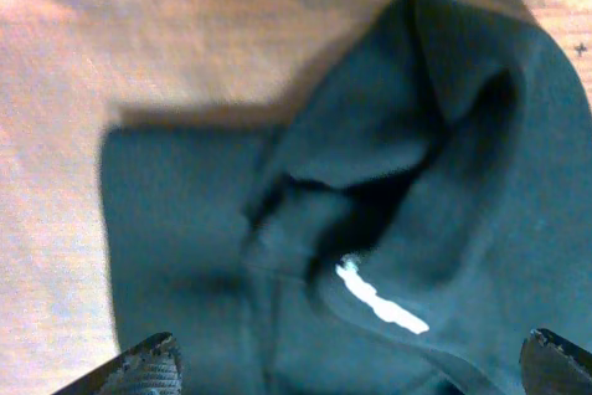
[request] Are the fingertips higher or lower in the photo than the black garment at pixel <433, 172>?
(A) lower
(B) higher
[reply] A
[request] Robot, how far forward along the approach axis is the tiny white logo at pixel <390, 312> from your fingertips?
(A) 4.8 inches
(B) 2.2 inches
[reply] B
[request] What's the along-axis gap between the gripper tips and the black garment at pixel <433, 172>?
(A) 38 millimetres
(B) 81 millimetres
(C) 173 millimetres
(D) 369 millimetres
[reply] B
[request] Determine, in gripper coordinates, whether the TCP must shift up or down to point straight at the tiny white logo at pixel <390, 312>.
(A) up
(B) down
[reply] B
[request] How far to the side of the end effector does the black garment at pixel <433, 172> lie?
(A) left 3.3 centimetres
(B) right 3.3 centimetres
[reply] B
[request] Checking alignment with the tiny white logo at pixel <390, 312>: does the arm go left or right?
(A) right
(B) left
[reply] A
